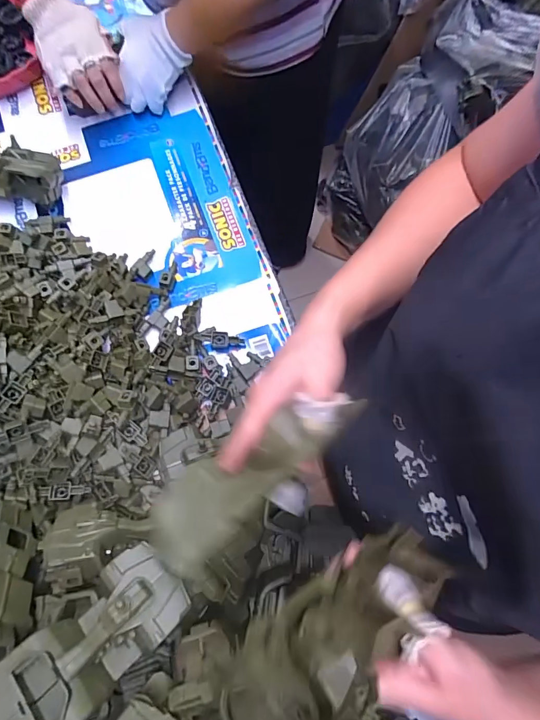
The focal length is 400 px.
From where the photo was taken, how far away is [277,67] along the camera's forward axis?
0.647 meters

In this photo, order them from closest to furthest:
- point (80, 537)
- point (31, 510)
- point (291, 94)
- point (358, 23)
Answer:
1. point (80, 537)
2. point (31, 510)
3. point (358, 23)
4. point (291, 94)

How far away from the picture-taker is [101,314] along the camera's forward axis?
0.499m

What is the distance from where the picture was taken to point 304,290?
1.373m

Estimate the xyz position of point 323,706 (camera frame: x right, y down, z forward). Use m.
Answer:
(0.027, 0.182, 0.205)

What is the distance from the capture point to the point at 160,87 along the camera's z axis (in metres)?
0.589

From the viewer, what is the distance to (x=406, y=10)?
1059mm

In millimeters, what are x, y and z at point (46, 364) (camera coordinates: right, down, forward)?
(-279, 6, 471)

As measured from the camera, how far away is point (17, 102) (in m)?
0.639

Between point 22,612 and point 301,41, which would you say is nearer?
point 22,612

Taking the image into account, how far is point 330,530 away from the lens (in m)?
0.443

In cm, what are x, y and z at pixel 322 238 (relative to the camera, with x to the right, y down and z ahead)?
(17.3, -41.3, 138.4)

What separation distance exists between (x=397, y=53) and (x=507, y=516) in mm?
1389

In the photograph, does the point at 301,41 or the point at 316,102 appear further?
the point at 316,102

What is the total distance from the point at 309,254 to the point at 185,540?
4.221 ft

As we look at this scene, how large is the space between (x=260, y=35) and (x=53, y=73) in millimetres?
305

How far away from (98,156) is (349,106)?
1026 millimetres

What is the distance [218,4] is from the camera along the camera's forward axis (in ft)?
1.604

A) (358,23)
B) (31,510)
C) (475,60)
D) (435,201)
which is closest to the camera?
(435,201)

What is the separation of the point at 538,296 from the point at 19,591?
48.8 cm

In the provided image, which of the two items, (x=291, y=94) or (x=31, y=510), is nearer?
(x=31, y=510)

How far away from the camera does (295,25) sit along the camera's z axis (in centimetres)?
59.8

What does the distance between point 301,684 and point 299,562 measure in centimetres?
22.8
